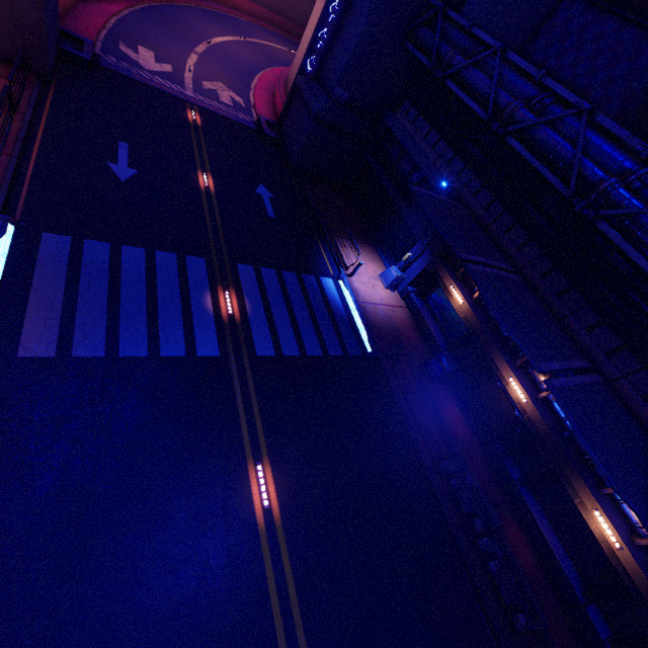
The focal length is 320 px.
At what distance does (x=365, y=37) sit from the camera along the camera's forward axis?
674 inches

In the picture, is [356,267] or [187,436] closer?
[187,436]

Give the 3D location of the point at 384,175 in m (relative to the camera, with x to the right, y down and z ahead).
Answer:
(3.75, -9.24, 20.19)

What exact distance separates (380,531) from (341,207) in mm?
18494

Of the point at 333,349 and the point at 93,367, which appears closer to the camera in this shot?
the point at 93,367

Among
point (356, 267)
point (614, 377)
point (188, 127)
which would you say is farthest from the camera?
point (188, 127)

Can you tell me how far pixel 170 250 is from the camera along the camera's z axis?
12430 mm

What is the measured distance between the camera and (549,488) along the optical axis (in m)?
12.8

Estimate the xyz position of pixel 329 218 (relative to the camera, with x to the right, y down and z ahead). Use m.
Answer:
(0.33, -6.27, 19.20)

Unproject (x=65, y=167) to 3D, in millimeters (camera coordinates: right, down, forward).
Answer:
(-9775, -5911, 12242)

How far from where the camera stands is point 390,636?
8.49 metres

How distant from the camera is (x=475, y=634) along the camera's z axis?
9.63m

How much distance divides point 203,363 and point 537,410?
12.5m

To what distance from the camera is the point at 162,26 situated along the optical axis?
25.2m

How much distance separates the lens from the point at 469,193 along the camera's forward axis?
15.5 metres

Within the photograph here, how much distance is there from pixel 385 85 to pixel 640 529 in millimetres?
23605

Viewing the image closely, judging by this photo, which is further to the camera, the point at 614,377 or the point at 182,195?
the point at 182,195

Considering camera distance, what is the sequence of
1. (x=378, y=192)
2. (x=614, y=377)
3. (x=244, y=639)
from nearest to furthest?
(x=244, y=639) → (x=614, y=377) → (x=378, y=192)

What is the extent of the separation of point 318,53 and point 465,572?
27197mm

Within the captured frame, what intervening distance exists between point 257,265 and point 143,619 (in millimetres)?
11642

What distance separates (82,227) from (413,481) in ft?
48.1

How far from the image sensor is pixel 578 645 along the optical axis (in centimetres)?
1096

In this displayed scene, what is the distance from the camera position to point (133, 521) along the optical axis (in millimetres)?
7281
